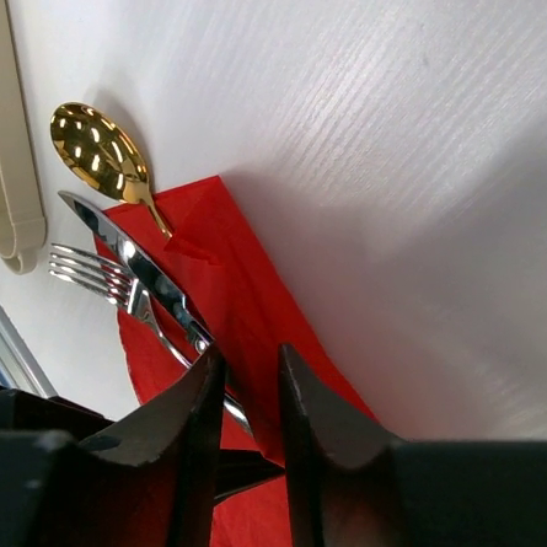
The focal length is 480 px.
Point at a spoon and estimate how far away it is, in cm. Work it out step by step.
Location: (92, 146)
Edge pixels: (56, 109), (160, 214)
Size in the image = √((160 − 56)² + (214 − 109)²) = 148 px
Physical size ≈ 6.7 cm
Distance from the camera = focal length × physical size ÷ size in the image = 480 × 6.7 ÷ 148 = 21.7 cm
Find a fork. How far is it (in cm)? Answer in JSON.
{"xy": [85, 269], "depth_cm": 27.1}
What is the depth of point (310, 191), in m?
0.169
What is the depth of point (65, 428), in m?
0.144
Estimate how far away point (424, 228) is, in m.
0.147
